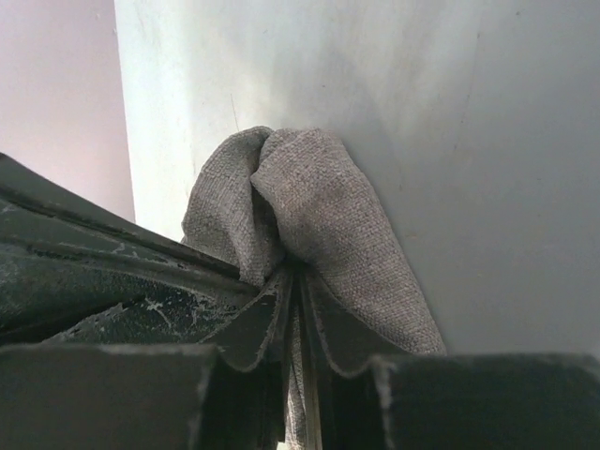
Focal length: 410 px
What is the distance between the camera and the napkin seen at x=312, y=202? Reply in plain English.
Maybe 11.9 centimetres.
How far is point x=226, y=113 located from the napkin seen at x=312, y=202? Reply in plain English.
approx 9.4 centimetres
Which would the camera see as farther away: point x=581, y=295 or point x=217, y=136? Reply in plain English.
Point x=217, y=136 is the farther one.
How big is the depth gap between point x=84, y=148 and point x=435, y=252? Reply in plain English.
36.6 centimetres.
Compute the depth of point x=226, y=113 in camera coordinates. Reply in plain English.
About 19.1 centimetres from the camera.
Give the depth of point x=488, y=68 relative to the camera. Reply in plain English.
Roughly 8.0 centimetres.
At what distance from the camera does point x=416, y=67 appear? Reply in plain English.
Somewhere near 9.5 centimetres.
